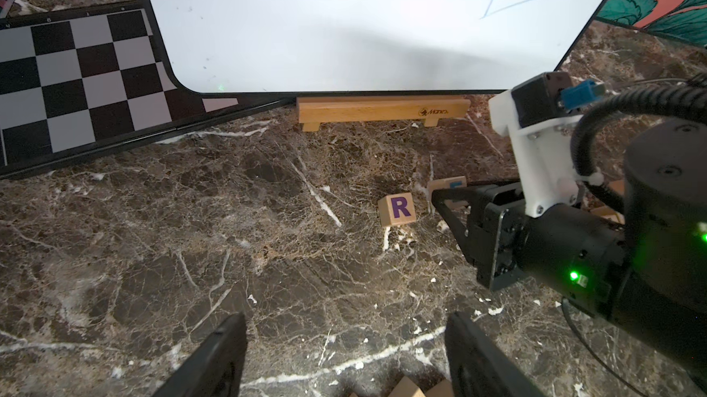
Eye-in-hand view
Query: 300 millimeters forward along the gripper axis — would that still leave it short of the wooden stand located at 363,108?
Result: No.
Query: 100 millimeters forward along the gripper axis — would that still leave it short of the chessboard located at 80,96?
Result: Yes.
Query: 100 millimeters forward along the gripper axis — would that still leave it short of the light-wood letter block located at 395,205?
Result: Yes.
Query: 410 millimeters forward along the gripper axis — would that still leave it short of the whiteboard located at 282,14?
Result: No.
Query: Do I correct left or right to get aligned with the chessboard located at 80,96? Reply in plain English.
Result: Relative to my fingers, the chessboard located at 80,96 is on my left.
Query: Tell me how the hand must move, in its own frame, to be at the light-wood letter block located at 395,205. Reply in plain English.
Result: In the end effector's own frame, reaching the light-wood letter block located at 395,205 takes a move of 56 millimeters right, 70 millimeters down and 175 millimeters forward.
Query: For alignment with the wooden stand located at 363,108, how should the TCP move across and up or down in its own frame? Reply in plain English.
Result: In its own frame, the gripper should go toward the wooden stand located at 363,108 by 22 millimeters right and 17 millimeters up.
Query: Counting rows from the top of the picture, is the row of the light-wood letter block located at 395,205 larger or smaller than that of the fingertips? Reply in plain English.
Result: The row number is smaller for the light-wood letter block located at 395,205.
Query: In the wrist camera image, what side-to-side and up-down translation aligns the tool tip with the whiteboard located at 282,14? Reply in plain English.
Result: For a straight-on approach to the whiteboard located at 282,14, shift the end effector 47 millimeters left and 95 millimeters up.
